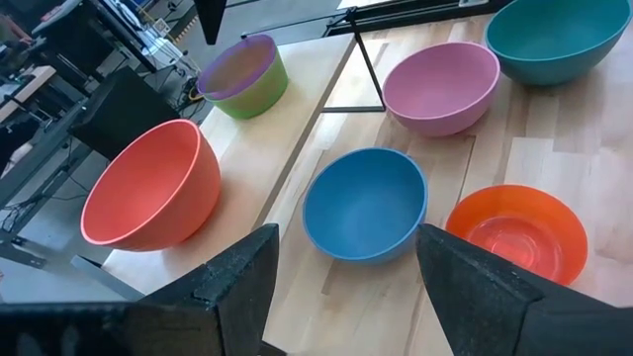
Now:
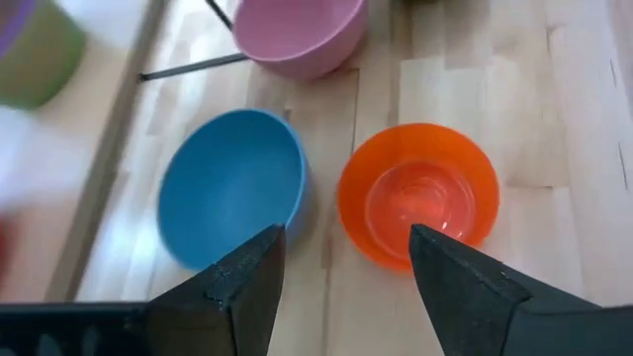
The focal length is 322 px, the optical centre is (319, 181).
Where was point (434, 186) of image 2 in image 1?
[527, 240]
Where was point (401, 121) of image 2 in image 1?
[506, 182]
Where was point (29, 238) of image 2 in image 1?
[237, 200]
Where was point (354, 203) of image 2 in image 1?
hidden
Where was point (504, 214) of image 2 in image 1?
[590, 276]
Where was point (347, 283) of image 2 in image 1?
hidden
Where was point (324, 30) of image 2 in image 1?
[451, 102]
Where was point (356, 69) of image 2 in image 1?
[473, 136]
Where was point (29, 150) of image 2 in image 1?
[240, 146]
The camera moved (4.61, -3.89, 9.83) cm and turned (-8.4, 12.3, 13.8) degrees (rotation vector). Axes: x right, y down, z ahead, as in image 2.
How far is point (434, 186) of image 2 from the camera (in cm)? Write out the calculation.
In image 1: (527, 240)
Lens distortion: small
With the camera's turn undone = (527, 240) rotated by (8.4, -12.3, -13.8) degrees = (441, 151)
Shift in y = 151 − 186 = -35 px
Pixels from centre = 151 − 181 = -30 px
Depth = (focal length × move down − pixels from centre × move ahead) / shift = (322 × (-3.89) − (-30) × 9.83) / (-35) = (-1252.58 − (-294.9)) / (-35) = -957.68 / (-35) = 27.4 cm
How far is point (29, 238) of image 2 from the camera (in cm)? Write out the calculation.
In image 1: (237, 200)
Lens distortion: small
With the camera's turn undone = (237, 200) rotated by (8.4, -12.3, -13.8) degrees = (161, 182)
Shift in x = 161 − 29 = 132 px
Pixels from centre = 161 − 319 = -158 px
Depth = (focal length × move right − pixels from centre × move ahead) / shift = (322 × 4.61 − (-158) × 9.83) / 132 = (1484.42 − (-1553.14)) / 132 = 3037.56 / 132 = 23.0 cm
